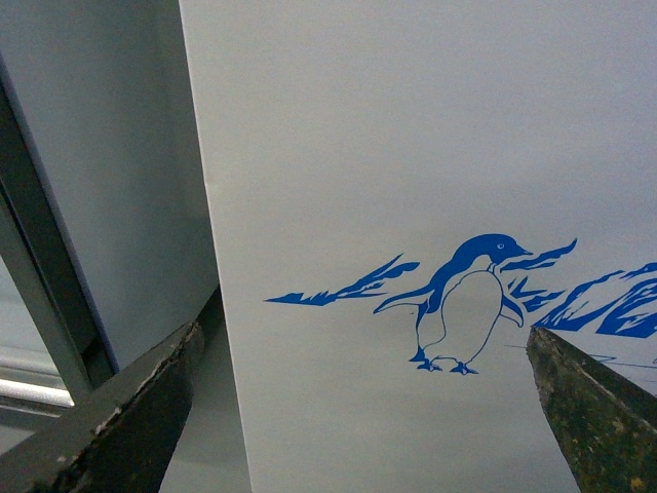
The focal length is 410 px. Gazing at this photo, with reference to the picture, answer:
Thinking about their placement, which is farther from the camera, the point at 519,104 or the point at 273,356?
the point at 273,356

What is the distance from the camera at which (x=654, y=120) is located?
210 mm

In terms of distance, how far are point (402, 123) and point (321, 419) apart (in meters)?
0.276

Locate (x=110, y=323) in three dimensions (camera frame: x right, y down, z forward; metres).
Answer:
(-0.276, 0.089, 0.515)

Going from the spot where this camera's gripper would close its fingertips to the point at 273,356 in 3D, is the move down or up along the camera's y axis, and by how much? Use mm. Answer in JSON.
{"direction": "down", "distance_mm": 67}

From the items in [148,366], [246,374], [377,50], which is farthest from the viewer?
[246,374]

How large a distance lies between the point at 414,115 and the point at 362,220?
0.071m

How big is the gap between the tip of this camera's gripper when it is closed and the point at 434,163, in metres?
0.160

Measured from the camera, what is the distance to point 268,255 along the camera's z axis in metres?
0.288

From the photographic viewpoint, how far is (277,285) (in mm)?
302

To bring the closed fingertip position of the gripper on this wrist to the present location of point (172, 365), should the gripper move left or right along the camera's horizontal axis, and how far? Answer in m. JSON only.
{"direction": "left", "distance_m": 0.040}

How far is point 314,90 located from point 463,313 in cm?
18.2

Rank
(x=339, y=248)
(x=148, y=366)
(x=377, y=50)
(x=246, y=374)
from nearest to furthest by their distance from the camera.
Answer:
(x=148, y=366) < (x=377, y=50) < (x=339, y=248) < (x=246, y=374)

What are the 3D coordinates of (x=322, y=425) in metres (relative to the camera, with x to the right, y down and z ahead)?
(-0.005, 0.162, 0.382)

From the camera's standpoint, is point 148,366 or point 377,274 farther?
point 377,274

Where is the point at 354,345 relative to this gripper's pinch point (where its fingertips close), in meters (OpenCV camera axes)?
(0.012, 0.052, 0.222)

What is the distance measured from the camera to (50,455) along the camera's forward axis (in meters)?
0.059

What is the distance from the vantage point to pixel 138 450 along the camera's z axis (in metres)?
0.073

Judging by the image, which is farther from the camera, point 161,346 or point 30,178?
point 30,178

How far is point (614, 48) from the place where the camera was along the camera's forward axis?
0.195 metres

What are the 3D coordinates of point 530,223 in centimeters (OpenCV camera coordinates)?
(12.3, -1.8, 24.7)

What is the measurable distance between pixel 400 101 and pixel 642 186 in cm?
14.5

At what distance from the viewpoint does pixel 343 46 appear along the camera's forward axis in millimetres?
207

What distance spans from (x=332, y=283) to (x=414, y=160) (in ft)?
0.348

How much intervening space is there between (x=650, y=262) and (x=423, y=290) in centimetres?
14.0

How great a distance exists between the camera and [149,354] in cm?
8.4

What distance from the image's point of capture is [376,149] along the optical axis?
0.767ft
